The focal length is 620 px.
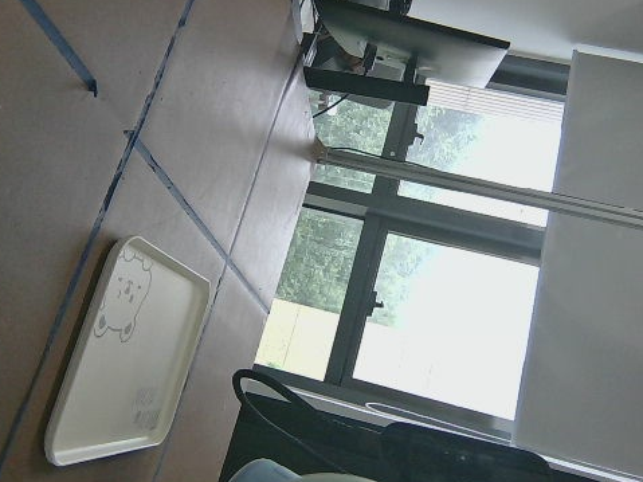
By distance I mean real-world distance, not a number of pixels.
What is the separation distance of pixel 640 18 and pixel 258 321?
2168 millimetres

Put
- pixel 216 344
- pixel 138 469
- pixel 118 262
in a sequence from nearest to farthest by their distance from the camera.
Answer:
pixel 118 262, pixel 138 469, pixel 216 344

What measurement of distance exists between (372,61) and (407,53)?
124mm

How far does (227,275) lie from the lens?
3.251ft

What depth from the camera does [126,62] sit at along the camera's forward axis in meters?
0.545

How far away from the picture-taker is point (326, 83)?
4.140ft

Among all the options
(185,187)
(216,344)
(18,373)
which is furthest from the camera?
(216,344)

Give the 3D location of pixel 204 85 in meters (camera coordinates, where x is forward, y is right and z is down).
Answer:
(0.725, -0.136, -0.182)

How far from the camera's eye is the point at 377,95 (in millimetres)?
1252

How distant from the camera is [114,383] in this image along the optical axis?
0.673m

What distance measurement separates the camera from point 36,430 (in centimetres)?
54.5

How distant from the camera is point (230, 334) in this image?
3.575ft

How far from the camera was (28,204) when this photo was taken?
46.1 centimetres

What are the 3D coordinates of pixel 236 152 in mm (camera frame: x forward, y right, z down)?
(897, -122, -128)

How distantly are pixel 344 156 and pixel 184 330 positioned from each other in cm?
69.0

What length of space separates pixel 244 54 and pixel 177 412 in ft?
1.687

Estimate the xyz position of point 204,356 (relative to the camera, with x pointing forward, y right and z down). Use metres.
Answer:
(0.969, -0.180, 0.178)

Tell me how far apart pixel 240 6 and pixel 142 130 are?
0.265 metres

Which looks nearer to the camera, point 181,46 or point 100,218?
point 100,218

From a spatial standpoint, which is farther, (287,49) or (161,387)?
(287,49)

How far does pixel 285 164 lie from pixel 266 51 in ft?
0.986

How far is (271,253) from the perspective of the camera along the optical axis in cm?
125.5

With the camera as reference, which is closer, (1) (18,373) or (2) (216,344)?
(1) (18,373)
